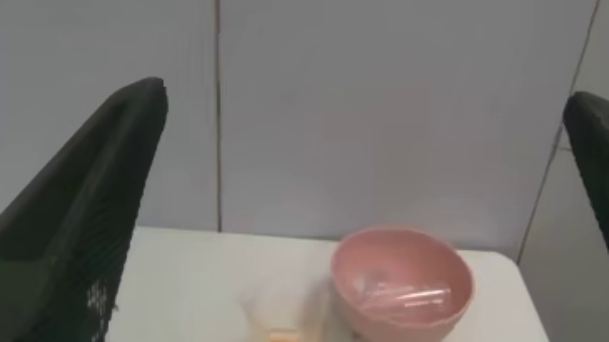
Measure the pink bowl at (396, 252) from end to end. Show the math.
Actual size: about 14.5 cm
Endpoints: (334, 255), (460, 318)
Size in pixels = sqrt((460 - 334)^2 + (318 - 255)^2) = 141 px
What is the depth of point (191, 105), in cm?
63.0
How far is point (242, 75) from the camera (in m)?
0.612
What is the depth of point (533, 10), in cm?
57.0
